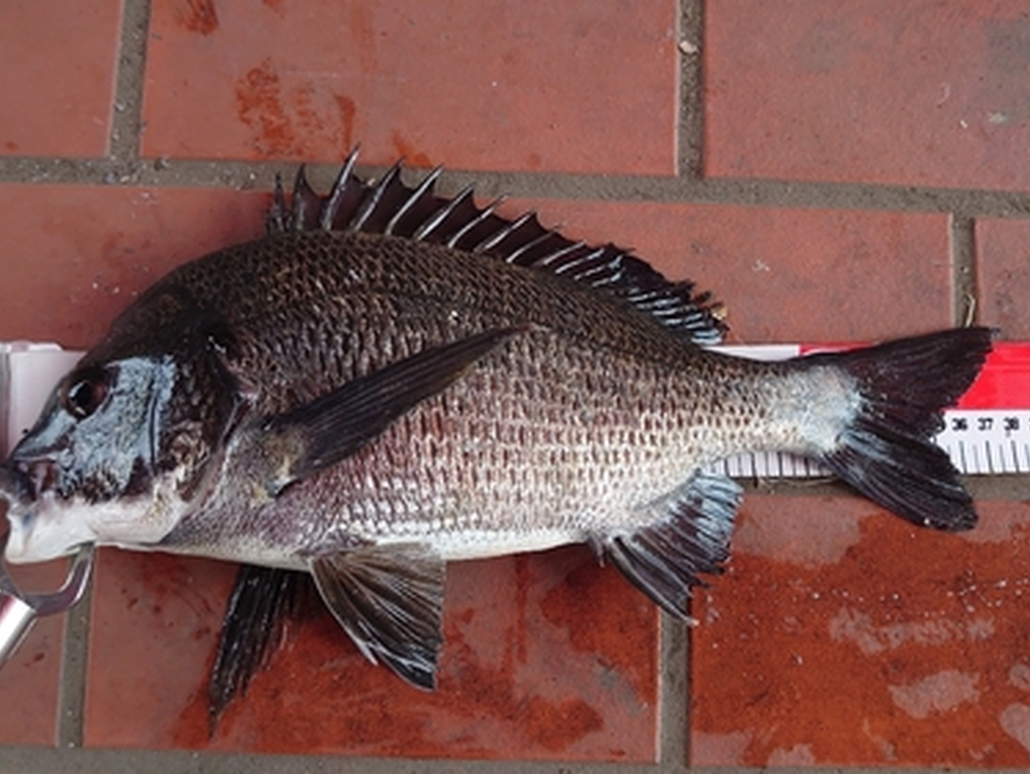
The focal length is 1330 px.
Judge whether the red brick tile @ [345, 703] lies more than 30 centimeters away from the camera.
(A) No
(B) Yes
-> B
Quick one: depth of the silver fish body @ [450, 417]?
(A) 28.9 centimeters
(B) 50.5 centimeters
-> B
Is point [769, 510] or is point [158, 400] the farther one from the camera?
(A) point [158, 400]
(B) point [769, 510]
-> B
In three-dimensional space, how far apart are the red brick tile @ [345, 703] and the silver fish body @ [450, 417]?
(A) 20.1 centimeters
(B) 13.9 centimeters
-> B
